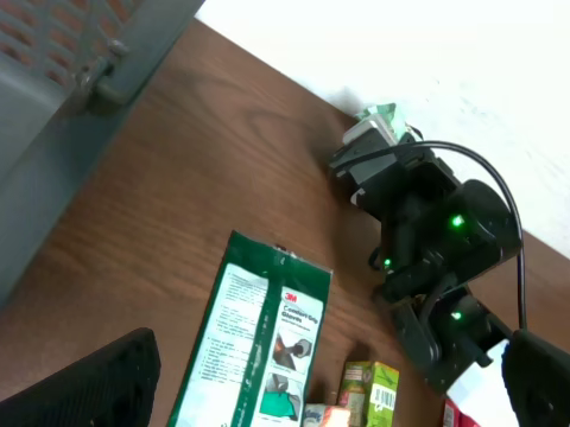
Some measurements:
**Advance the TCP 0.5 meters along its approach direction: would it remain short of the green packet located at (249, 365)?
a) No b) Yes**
a)

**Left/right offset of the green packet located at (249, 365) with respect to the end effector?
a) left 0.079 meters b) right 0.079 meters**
a)

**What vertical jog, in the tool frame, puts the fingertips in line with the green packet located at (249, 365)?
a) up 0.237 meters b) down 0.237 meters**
b)

